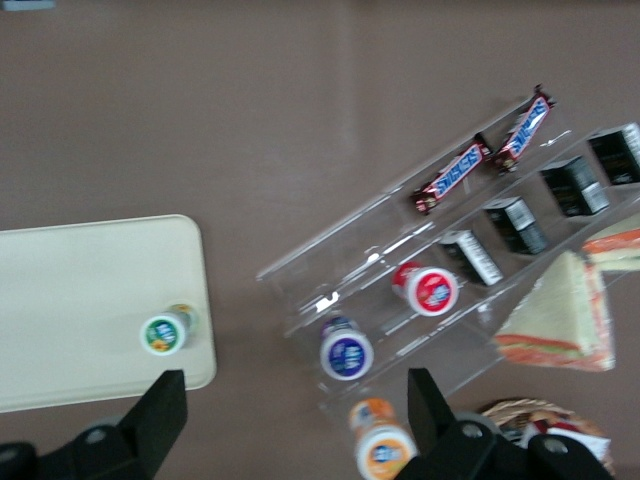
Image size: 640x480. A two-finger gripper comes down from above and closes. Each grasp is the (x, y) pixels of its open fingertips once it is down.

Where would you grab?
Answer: [[153, 308], [188, 349]]

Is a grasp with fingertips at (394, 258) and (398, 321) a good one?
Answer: No

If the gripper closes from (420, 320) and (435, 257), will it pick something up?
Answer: Yes

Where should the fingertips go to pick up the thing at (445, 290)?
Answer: [[409, 316], [439, 259]]

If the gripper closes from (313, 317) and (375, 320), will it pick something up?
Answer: No

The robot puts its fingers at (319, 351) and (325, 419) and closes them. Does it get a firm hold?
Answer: No

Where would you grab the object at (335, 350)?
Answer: [[312, 359], [375, 337]]

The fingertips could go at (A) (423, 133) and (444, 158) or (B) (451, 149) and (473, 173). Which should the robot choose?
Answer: B

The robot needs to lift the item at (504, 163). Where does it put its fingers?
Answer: [[449, 138], [478, 181]]

